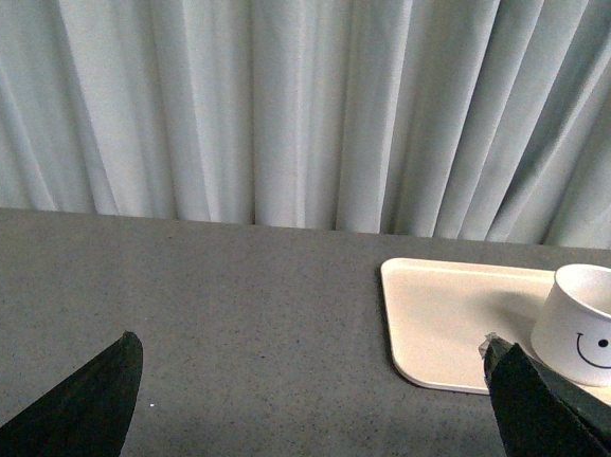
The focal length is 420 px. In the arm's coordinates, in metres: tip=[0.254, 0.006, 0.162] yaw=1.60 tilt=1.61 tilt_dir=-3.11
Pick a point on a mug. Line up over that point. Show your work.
Mug: pixel (572, 330)
Where the gripper would land: below the picture
Gap right in the picture ≈ 0.261 m
Gap up in the picture ≈ 0.217 m
Picture right, in the arm's axes = (cos(yaw), sin(yaw)) = (cos(1.60), sin(1.60)) = (-0.029, 1.000)
Picture up, in the arm's axes = (-sin(yaw), cos(yaw)) = (-1.000, -0.029)
Move = gap right × picture right + gap up × picture up = 0.261 × (-0.029, 1.000) + 0.217 × (-1.000, -0.029) = (-0.225, 0.255) m
New position = tip + move = (0.254, 0.006) + (-0.225, 0.255) = (0.029, 0.261) m
Length of the move = √((-0.225)² + 0.255²) = 0.340 m
Already lined up (within 0.02 m)? 0.340 ≥ 0.02, so no
